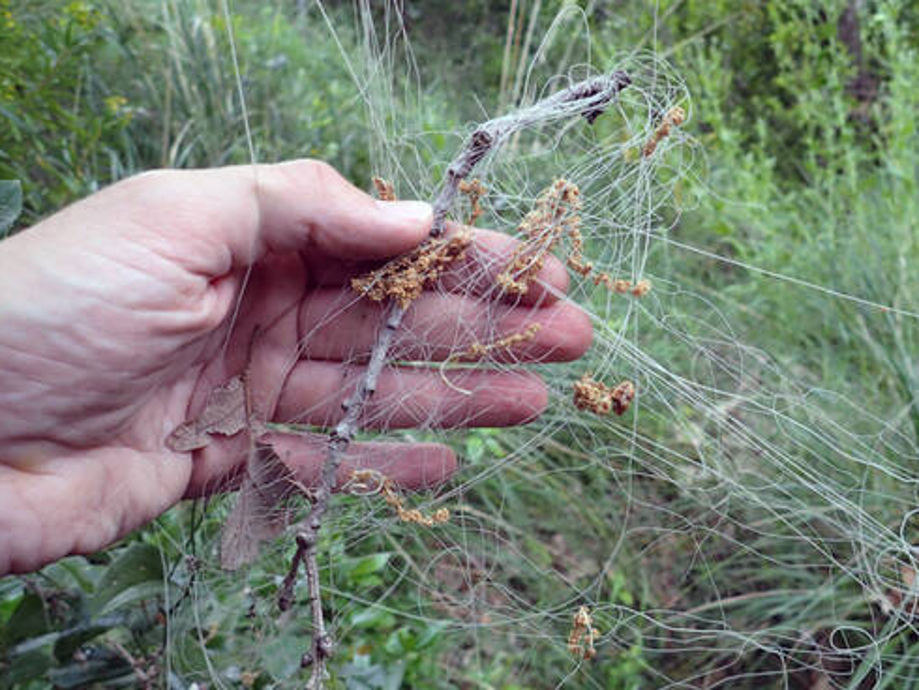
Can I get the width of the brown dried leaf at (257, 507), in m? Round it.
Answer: 0.02
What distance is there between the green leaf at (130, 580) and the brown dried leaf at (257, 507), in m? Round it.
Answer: 0.04
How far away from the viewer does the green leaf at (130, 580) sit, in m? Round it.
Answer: 0.31
